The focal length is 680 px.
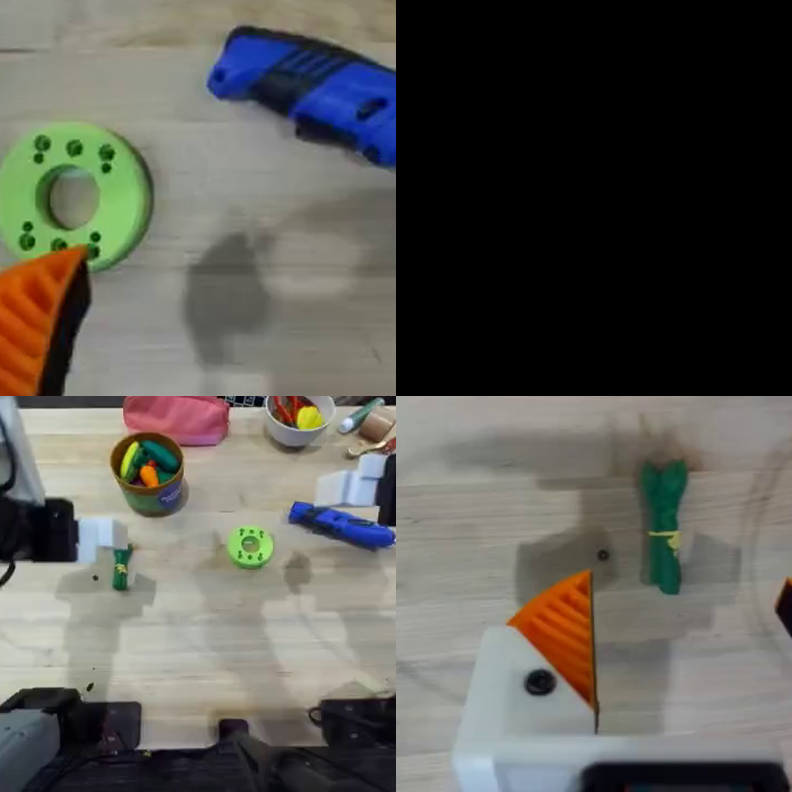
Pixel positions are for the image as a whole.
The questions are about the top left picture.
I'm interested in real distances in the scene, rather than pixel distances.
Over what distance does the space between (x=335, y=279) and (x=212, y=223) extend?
0.079 m

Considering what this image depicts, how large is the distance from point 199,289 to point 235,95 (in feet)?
0.374

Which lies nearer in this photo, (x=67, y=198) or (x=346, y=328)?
(x=346, y=328)

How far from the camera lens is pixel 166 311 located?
1.315 ft

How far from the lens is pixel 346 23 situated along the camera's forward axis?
0.401m

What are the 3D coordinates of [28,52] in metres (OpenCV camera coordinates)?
(-0.103, -0.089, 0.427)

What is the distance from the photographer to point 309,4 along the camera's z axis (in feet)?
1.329

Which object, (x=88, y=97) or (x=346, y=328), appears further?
(x=88, y=97)

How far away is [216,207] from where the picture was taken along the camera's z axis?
0.402m

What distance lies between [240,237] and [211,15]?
0.440 ft

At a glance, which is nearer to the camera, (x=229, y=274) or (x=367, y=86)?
(x=367, y=86)

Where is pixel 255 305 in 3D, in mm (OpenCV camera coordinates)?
(34, 63, 394)

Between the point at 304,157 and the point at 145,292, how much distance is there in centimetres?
12.3

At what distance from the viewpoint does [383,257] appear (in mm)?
386

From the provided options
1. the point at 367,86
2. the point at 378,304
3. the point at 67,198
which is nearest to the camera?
the point at 367,86

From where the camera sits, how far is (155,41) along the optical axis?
416 mm

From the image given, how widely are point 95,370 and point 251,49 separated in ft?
0.678

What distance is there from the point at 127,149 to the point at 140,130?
0.94 inches

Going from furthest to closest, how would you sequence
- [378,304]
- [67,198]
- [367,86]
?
[67,198] → [378,304] → [367,86]

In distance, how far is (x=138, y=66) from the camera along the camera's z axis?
41.7 centimetres

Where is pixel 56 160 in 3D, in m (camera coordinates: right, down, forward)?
(-0.080, -0.021, 0.396)

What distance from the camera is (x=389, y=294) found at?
1.257ft

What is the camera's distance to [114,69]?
1.373 ft
